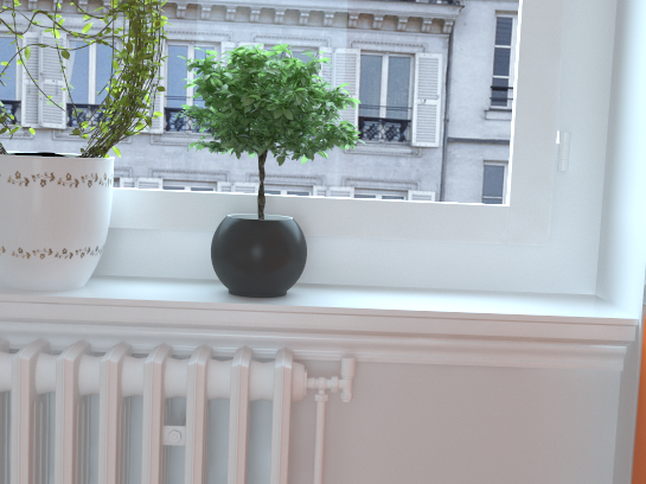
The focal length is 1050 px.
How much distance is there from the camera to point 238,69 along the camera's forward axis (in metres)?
1.62

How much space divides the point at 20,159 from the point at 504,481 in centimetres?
92

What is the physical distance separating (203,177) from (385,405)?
502 mm

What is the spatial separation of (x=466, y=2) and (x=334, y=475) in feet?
2.71

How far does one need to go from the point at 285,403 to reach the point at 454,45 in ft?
2.26

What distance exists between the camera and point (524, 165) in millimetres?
1815

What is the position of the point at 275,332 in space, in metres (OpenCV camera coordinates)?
(-0.07, 0.14, 1.66)

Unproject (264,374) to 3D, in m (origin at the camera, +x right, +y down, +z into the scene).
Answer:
(-0.09, 0.20, 1.59)

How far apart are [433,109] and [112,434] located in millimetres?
762

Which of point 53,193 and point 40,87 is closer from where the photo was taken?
point 53,193

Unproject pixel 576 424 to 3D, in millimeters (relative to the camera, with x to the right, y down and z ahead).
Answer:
(415, 298, 1700)

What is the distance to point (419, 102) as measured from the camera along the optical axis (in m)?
1.81

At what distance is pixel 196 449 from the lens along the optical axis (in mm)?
1559

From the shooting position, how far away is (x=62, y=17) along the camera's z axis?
1794mm

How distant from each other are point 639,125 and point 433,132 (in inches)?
13.9

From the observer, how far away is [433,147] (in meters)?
1.82

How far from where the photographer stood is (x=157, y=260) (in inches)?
72.8

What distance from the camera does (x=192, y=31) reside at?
70.8 inches

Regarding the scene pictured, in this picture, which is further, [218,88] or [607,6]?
[607,6]

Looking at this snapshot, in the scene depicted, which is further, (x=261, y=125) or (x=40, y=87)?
(x=40, y=87)

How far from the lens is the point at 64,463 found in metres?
1.56
